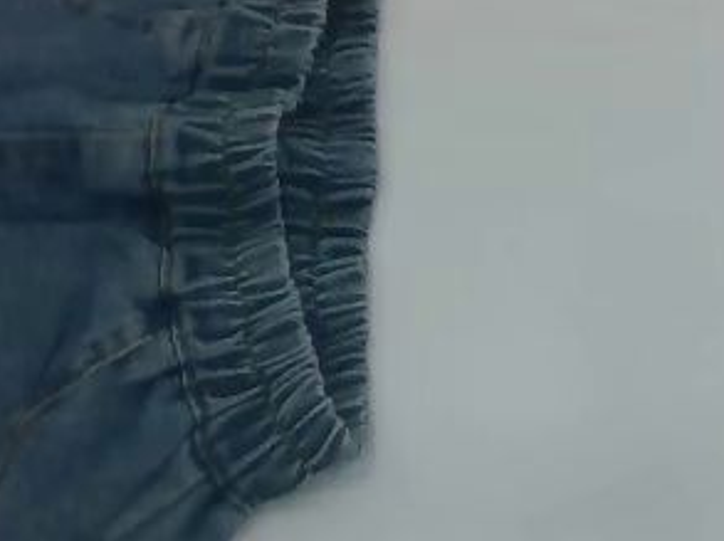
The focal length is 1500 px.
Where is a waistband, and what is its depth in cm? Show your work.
Pixel: (263, 213)
Endpoints: (166, 224), (369, 224)
Size in the image = 369 - 166 = 203 px
Real size: about 6.8 cm
Depth = focal length * real size / size in the image = 1500 * 6.8 / 203 = 50.2 cm
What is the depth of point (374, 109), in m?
0.55
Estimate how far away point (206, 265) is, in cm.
50.0
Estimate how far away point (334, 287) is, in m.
0.50
